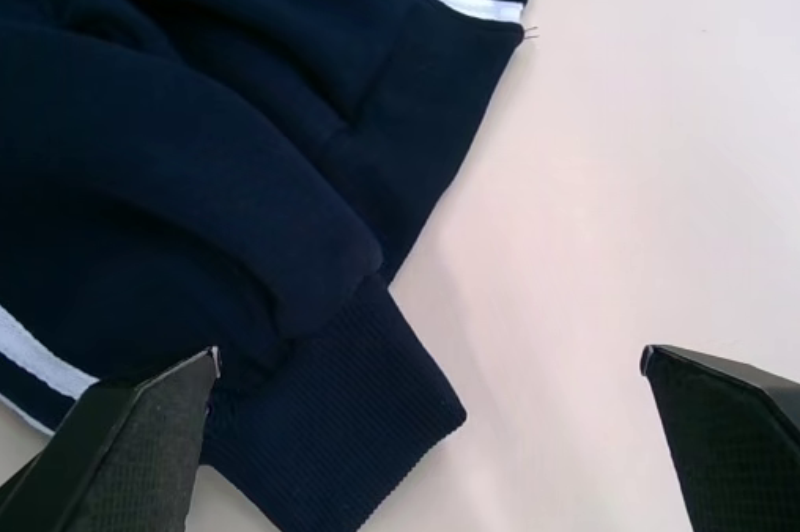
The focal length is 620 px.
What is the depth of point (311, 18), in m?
0.19
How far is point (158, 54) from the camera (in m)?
0.17
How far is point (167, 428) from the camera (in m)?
0.08
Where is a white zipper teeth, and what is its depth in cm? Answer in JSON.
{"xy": [465, 2], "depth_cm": 22.3}
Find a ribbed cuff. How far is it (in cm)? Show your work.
Pixel: (322, 443)
Edge pixels: (250, 500), (411, 332)
Size in pixels = sqrt((411 - 250)^2 + (500 - 332)^2) = 233 px
Physical size: about 5.4 cm
Distance = focal length * physical size / size in pixels = 620 * 5.4 / 233 = 14.4 cm
